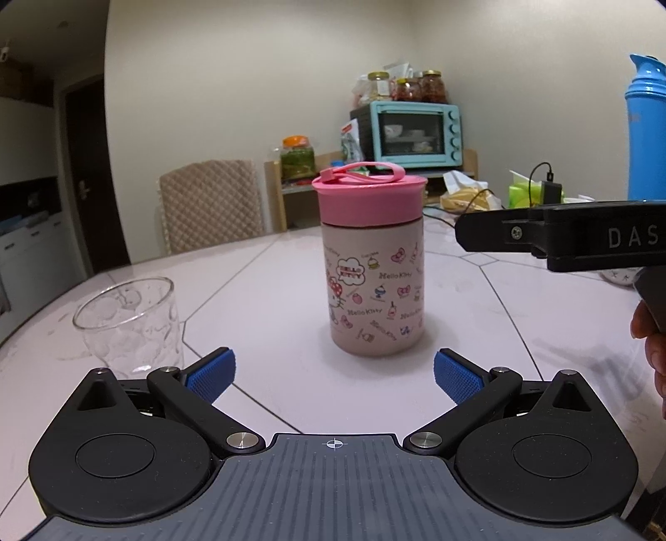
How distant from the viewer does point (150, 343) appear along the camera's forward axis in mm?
182

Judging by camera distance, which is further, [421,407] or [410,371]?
[410,371]

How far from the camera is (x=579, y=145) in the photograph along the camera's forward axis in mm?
716

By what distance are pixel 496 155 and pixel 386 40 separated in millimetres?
838

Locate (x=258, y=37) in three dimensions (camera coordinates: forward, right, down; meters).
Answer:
(1.118, -0.354, -1.112)

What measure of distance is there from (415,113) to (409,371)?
4.133 ft

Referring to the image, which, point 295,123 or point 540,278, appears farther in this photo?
point 295,123

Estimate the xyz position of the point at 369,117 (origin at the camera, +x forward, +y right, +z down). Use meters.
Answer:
(1.165, 0.146, -0.648)

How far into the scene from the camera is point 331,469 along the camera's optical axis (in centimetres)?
5.3

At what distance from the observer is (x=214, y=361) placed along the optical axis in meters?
0.12

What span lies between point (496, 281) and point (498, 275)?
2.1 cm

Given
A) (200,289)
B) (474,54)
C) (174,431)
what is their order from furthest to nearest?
(474,54), (200,289), (174,431)

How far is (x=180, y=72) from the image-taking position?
1078 mm

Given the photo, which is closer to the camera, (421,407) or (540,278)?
(421,407)

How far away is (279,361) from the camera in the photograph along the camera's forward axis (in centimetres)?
26.4

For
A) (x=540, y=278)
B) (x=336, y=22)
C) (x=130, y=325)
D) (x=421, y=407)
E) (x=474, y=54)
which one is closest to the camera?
(x=130, y=325)

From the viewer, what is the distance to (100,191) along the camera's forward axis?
2.26 m

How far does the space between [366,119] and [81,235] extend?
286.8 centimetres

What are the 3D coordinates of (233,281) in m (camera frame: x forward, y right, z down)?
(0.442, -0.147, 0.010)

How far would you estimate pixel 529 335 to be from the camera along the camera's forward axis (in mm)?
252

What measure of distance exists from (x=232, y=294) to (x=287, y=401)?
224 millimetres

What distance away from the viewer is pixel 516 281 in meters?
0.36

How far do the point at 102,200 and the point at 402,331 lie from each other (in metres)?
3.12
